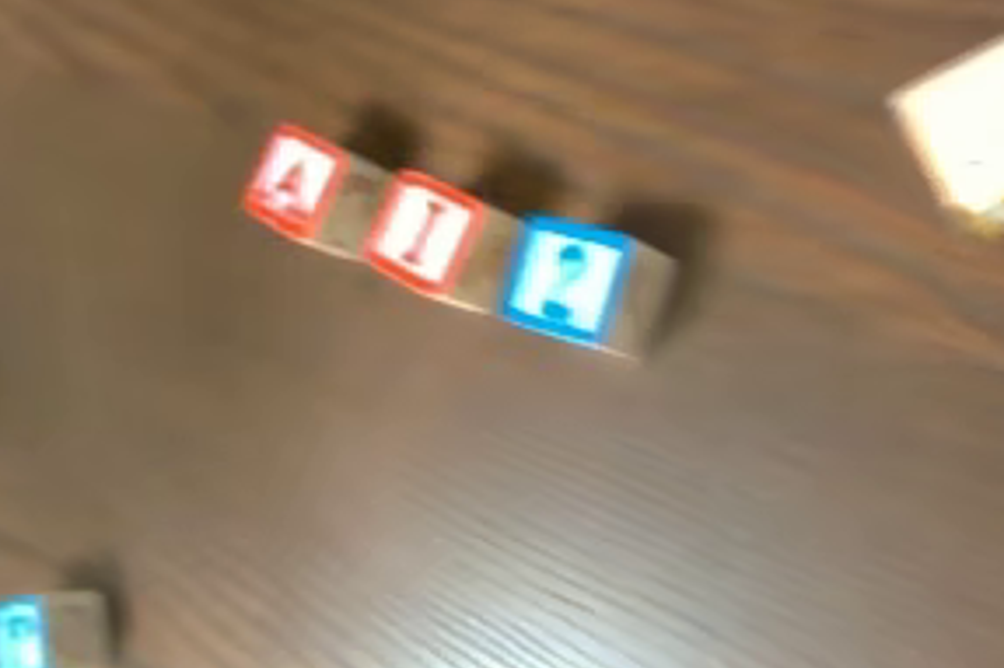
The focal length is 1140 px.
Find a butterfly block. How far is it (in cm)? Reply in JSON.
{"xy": [592, 278], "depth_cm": 29.0}
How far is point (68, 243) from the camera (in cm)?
46.0
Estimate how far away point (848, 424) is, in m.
0.280
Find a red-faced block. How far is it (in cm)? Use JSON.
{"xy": [320, 190], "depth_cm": 34.7}
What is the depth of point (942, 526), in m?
0.265
